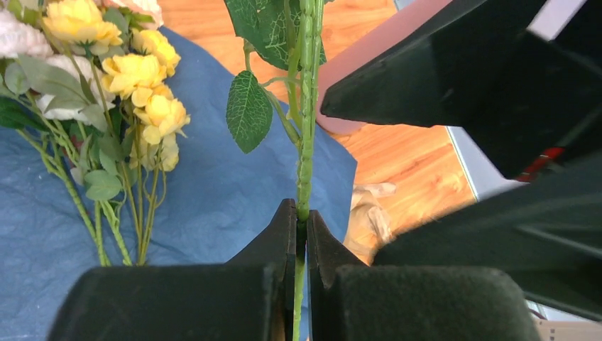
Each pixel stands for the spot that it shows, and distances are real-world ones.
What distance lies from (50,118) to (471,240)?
37.9cm

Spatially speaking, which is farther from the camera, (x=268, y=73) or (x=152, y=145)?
(x=268, y=73)

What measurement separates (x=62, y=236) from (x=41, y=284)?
0.049 m

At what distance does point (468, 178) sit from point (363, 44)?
486mm

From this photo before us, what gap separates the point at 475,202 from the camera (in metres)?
0.074

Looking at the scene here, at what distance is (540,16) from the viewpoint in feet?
1.913

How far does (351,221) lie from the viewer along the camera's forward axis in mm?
524

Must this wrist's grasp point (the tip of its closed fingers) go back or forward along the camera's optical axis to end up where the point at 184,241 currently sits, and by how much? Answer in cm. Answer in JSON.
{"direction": "forward", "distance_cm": 23.6}

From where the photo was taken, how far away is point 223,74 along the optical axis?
457mm

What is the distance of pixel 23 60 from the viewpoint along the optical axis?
26.1 cm

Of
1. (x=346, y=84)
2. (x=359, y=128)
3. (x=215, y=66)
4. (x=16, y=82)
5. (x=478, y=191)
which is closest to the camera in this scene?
(x=346, y=84)

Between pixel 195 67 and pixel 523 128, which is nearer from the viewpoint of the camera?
pixel 523 128

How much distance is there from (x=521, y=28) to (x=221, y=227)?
0.377m

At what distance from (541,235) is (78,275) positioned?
0.407 m

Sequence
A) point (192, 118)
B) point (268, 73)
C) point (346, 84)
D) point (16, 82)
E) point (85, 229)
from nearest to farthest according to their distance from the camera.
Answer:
1. point (346, 84)
2. point (16, 82)
3. point (85, 229)
4. point (192, 118)
5. point (268, 73)

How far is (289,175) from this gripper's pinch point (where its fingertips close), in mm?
311

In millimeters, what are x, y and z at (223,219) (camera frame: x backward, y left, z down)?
(-415, 113, 61)

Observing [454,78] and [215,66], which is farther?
[215,66]

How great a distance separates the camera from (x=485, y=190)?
2.519ft

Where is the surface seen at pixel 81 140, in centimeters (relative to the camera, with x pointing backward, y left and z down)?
(-32.7, 24.3, -3.6)

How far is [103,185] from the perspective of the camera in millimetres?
320

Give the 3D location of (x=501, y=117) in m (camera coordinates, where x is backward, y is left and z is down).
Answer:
(-0.135, -0.087, -0.025)

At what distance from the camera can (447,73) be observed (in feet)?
0.413

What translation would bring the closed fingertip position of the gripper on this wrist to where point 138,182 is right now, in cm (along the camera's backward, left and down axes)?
(-21.2, 19.8, -0.8)

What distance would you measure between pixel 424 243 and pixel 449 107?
0.090 meters

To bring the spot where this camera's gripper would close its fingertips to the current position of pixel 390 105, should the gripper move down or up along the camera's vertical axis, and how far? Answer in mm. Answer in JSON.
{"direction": "up", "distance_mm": 48}

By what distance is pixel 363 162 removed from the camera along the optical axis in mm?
569
